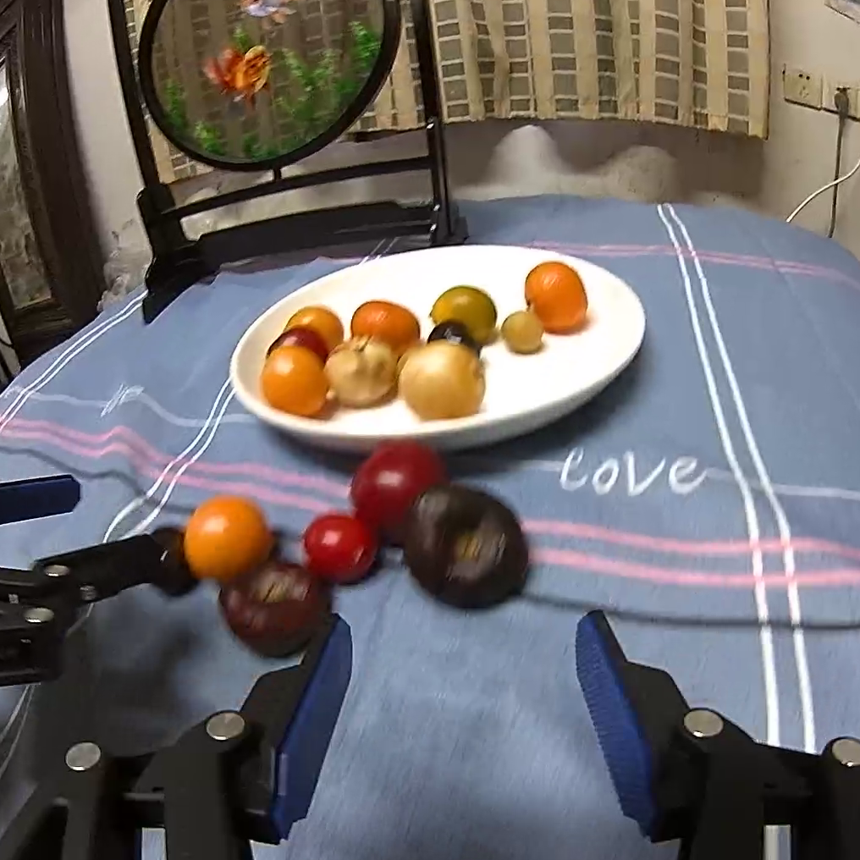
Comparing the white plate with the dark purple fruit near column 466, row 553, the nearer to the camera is the dark purple fruit.
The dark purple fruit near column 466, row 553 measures 5 centimetres across.
